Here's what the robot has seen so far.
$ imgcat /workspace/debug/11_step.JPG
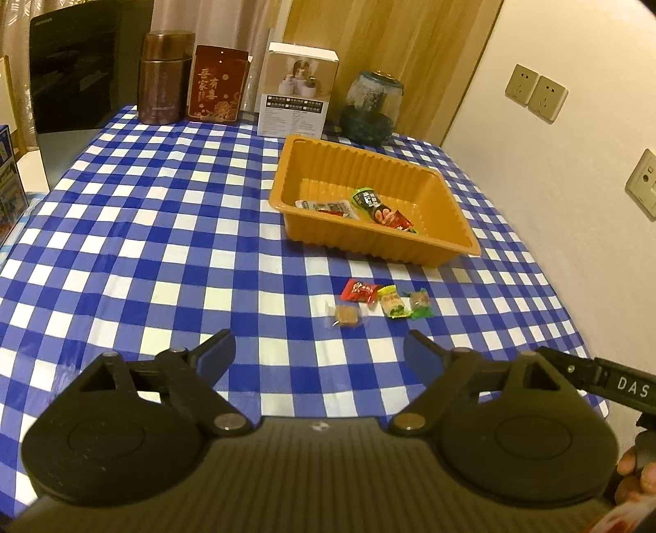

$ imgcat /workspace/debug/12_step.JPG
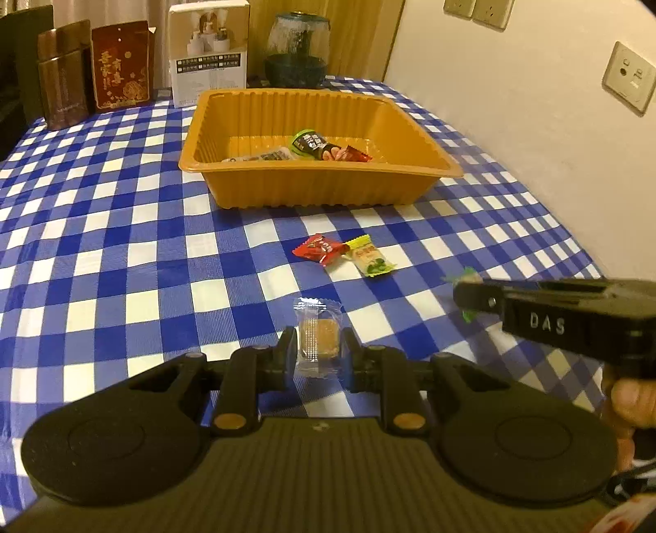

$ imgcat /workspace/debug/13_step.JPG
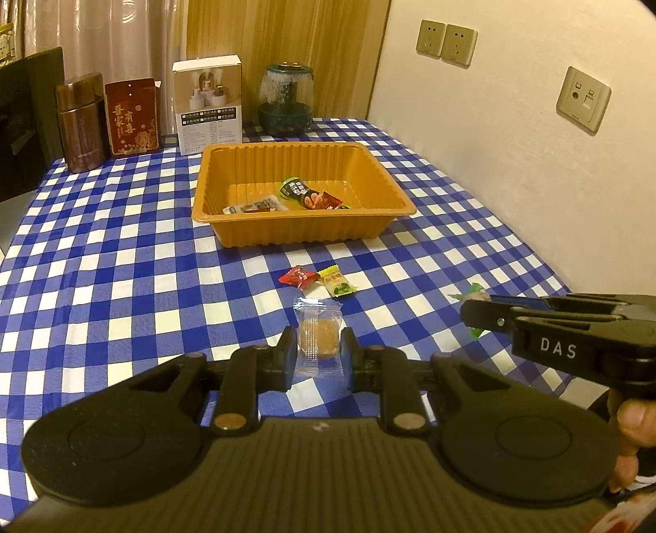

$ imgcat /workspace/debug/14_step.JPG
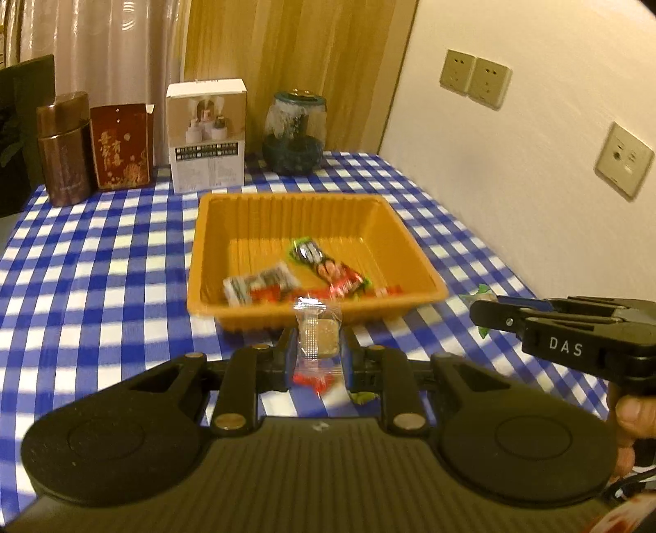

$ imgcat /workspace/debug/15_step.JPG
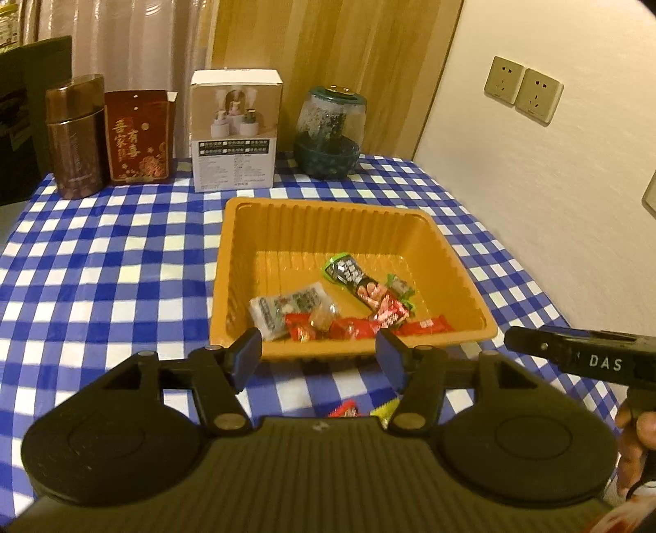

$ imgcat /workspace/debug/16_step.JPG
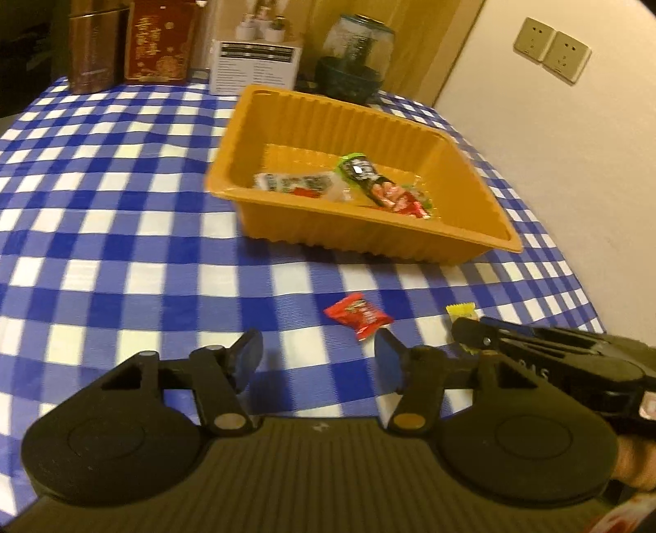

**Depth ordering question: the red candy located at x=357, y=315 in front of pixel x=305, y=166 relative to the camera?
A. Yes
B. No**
A

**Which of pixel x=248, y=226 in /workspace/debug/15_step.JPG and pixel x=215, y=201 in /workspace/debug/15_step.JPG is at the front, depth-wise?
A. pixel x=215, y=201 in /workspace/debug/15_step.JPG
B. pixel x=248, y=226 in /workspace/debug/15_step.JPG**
B

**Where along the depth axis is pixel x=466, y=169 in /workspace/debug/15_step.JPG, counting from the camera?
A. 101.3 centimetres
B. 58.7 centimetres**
B

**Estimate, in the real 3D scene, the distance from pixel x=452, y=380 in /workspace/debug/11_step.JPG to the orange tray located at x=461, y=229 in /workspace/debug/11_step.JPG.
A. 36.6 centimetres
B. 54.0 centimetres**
A

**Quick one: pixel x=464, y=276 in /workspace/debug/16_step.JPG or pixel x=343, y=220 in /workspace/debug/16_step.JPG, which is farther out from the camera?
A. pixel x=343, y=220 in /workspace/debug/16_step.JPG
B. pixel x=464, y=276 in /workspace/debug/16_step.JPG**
B

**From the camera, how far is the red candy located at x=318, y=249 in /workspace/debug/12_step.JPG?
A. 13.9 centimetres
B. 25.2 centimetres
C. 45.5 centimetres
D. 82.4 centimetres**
B

